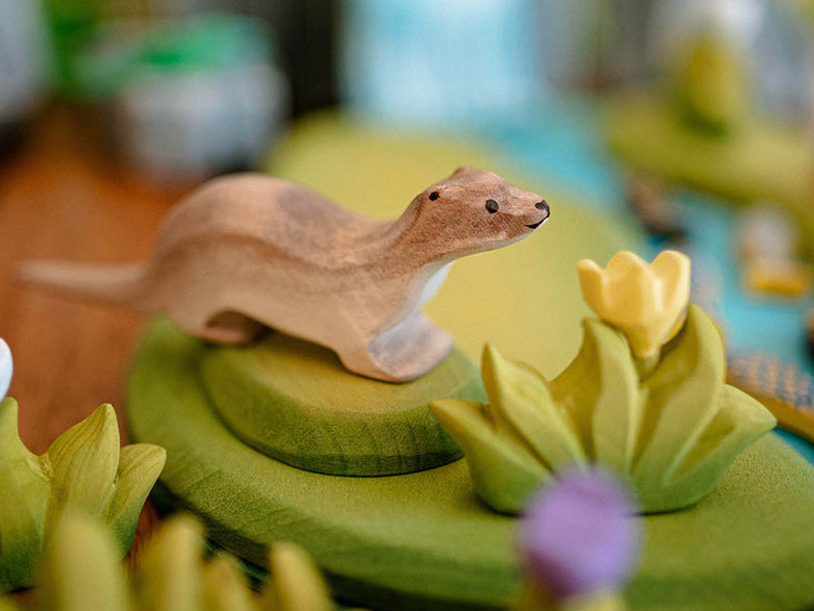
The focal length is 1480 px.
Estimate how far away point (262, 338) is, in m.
0.31
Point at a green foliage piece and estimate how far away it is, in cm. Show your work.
Pixel: (609, 421)
Opposite edges: (453, 433), (765, 408)
Size in the image = √((765 - 453)² + (433 - 408)²) = 313 px
Real size ≈ 5.7 cm
Distance = focal length × real size / size in the image = 1480 × 5.7 / 313 = 27.0 cm
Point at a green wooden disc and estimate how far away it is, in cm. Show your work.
Pixel: (334, 408)
Opposite edges: (205, 387), (484, 400)
Size in the image = √((484 - 205)² + (400 - 387)²) = 279 px
Real size ≈ 5.5 cm
Distance = focal length × real size / size in the image = 1480 × 5.5 / 279 = 29.2 cm
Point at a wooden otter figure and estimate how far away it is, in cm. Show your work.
Pixel: (309, 268)
Opposite edges: (26, 280), (547, 218)
Size in the image = √((547 - 26)² + (280 - 218)²) = 525 px
Real size ≈ 10.6 cm
Distance = focal length × real size / size in the image = 1480 × 10.6 / 525 = 29.9 cm
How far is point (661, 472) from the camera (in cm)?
26.5
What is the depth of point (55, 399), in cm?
33.7
